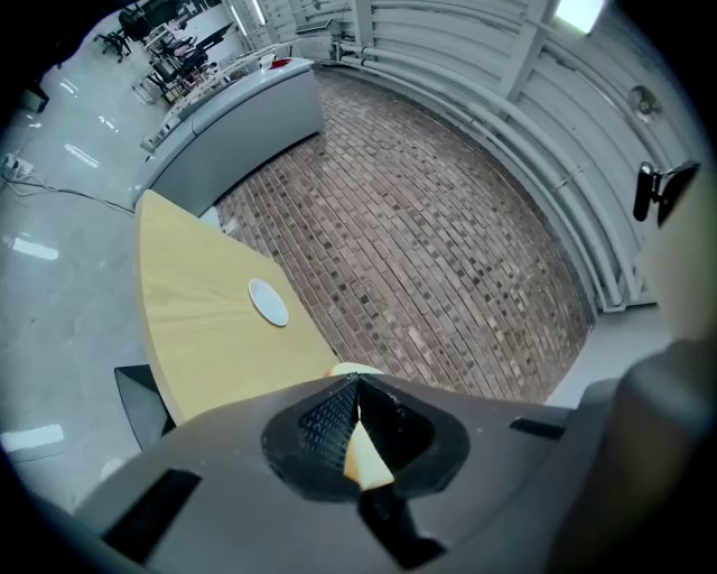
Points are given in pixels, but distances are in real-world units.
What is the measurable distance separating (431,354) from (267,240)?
123.4 centimetres

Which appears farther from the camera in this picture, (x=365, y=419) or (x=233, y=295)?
(x=233, y=295)

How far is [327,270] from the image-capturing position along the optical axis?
3.149 ft

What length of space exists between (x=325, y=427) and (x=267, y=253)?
1152 millimetres

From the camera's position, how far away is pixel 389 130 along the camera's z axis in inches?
44.23

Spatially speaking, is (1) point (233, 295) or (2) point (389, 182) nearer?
(1) point (233, 295)

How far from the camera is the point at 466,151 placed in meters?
1.038

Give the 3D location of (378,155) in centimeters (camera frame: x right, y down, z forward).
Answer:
(14.1, -99.3, 107.7)

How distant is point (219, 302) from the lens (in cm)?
27.8

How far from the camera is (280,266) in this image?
3.257 ft

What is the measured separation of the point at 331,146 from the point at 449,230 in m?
1.141

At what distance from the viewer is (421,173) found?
1.020m

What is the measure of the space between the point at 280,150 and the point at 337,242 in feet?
3.386

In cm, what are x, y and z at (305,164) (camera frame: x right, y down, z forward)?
(-42.5, -96.9, 112.5)

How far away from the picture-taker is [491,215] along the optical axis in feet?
3.053

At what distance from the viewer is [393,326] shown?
2.883 ft

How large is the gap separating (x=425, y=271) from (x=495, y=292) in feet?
1.527

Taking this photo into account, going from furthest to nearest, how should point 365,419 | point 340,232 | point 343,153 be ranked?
point 343,153, point 340,232, point 365,419

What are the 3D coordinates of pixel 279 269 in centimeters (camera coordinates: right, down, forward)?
(-37.9, -8.4, 75.7)

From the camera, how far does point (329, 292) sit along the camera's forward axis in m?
0.939

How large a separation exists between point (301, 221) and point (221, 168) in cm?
82.9

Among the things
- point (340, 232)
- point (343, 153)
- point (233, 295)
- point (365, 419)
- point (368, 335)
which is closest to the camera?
point (365, 419)

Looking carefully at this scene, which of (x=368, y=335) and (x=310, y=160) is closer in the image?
(x=368, y=335)
